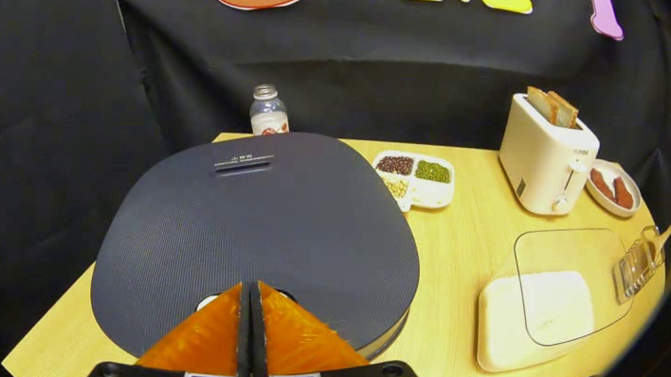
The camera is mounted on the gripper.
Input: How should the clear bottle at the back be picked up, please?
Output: Grip its sides gently, keeping it upright.
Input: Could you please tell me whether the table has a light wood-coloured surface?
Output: Yes, it does.
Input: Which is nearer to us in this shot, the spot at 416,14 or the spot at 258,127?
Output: the spot at 258,127
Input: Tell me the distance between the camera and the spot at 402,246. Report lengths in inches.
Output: 7.5 in
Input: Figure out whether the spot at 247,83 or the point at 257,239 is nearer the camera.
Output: the point at 257,239
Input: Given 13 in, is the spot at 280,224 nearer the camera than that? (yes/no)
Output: yes
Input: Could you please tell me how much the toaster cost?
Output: The photo can't show its price.
